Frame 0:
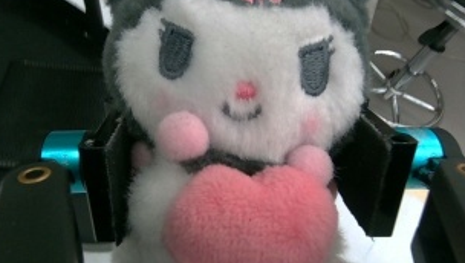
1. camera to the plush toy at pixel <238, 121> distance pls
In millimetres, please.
79
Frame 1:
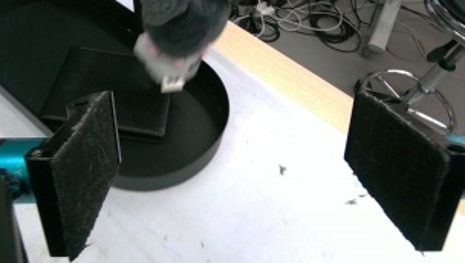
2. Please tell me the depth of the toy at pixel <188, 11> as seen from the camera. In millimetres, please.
249
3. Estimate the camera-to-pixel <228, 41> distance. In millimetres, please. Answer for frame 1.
425
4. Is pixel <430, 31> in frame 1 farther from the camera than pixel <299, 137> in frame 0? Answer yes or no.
yes
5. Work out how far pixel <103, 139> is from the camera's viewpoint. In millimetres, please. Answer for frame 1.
94
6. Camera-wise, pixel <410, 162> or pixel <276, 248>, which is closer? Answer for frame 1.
pixel <410, 162>
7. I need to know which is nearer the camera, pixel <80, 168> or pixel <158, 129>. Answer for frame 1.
pixel <80, 168>
